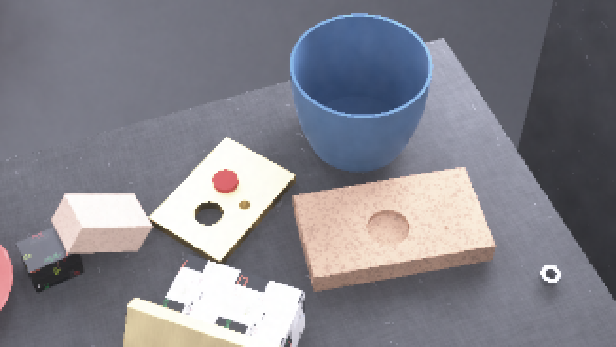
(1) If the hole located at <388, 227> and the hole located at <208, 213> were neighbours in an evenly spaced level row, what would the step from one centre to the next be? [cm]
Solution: 19.9
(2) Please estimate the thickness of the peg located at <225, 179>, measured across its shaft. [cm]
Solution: 2.9
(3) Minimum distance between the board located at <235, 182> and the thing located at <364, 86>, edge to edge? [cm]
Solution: 3.8
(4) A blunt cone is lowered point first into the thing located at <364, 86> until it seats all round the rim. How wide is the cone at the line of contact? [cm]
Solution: 15.1
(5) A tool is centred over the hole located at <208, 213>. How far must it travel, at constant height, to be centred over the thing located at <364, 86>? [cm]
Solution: 21.1
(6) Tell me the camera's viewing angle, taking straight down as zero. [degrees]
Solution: 38
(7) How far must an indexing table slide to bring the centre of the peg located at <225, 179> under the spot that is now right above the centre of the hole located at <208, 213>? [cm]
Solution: 4.5
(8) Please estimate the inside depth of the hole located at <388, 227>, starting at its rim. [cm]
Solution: 0.9
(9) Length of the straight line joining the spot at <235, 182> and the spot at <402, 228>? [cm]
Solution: 19.4
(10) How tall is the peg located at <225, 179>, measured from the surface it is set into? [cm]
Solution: 0.7
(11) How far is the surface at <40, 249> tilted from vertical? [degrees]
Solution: 90
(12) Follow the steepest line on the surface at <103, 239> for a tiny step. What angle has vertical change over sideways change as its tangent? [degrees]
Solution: 90
